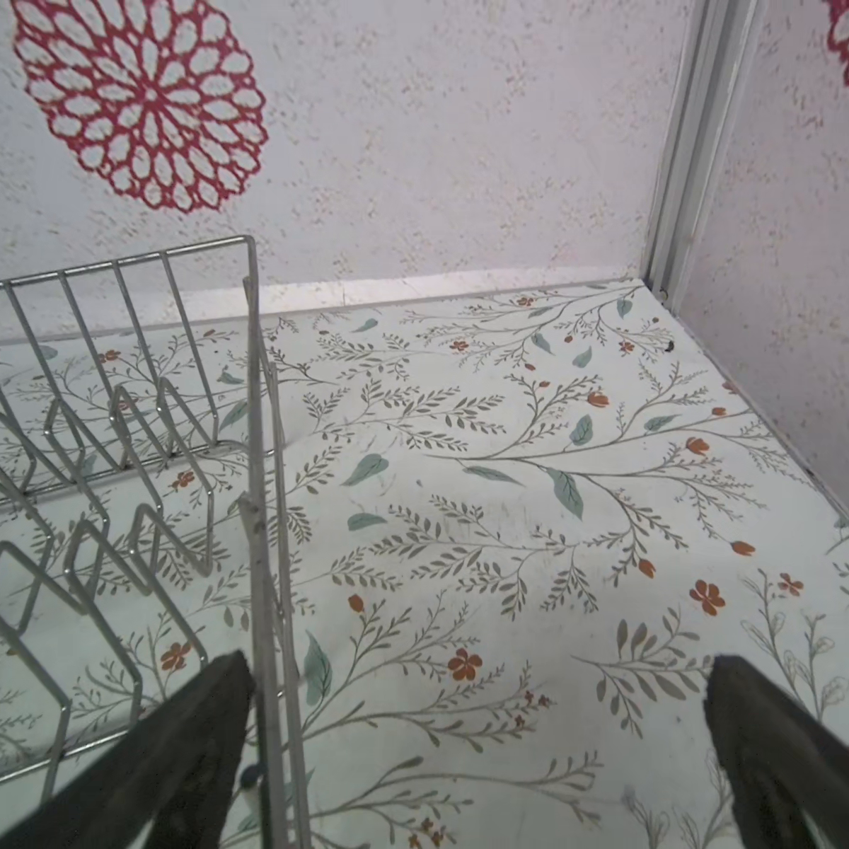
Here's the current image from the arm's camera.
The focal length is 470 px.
Operator: How far are the fingers' ends from the dish rack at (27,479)?
Robot: 0.360 m
